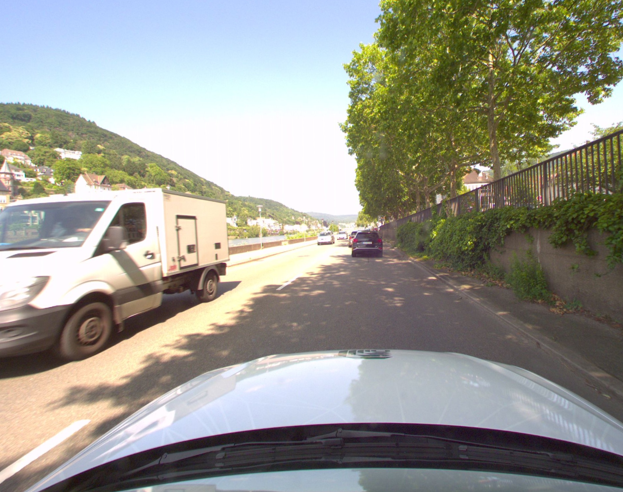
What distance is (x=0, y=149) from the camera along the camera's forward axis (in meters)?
9.81

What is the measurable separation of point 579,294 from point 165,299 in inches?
279

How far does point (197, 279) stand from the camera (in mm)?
8294

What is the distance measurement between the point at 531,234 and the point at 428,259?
25.3 feet

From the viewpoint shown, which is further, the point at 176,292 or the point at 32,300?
the point at 176,292

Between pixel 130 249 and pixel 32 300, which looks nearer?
pixel 32 300

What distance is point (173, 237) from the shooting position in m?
6.55

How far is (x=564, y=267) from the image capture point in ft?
15.9

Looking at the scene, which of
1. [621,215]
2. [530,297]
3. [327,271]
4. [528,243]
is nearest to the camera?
[621,215]

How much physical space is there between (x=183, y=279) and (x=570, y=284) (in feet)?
23.0

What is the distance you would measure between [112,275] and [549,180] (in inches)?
299

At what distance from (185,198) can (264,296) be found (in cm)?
275

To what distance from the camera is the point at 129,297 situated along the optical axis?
5.44 meters

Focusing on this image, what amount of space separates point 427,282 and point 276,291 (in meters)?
4.23

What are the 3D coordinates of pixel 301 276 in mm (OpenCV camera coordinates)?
(-263, 1011, 11004)

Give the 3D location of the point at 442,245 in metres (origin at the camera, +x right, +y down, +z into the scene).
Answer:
(4.89, -0.02, 11.29)

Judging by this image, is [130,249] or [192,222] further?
[192,222]

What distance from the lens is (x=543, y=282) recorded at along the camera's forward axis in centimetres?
536

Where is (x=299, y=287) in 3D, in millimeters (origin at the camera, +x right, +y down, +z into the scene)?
(-246, 1106, 9005)

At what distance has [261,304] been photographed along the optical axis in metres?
7.16

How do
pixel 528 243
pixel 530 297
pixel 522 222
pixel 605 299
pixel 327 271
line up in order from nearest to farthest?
pixel 605 299 → pixel 530 297 → pixel 522 222 → pixel 528 243 → pixel 327 271

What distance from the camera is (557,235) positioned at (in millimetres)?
4654

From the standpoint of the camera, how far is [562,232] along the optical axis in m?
4.64
